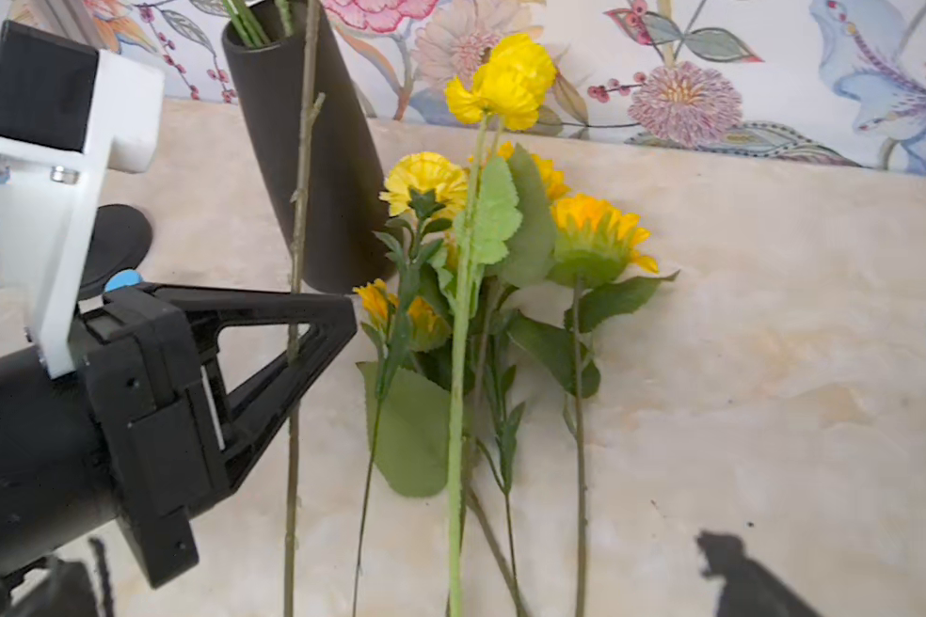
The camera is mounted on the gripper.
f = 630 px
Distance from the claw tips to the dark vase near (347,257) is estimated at 403 mm.
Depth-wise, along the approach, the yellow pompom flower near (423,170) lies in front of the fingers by 365 mm.
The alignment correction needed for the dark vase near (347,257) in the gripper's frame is 49 mm to the left and 138 mm down.
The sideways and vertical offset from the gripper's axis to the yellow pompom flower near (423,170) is 9 mm to the right and 68 mm down.
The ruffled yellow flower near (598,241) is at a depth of 441 mm.
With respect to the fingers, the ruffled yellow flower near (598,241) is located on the right.
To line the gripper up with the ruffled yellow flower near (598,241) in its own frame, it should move 132 mm to the right and 105 mm down.
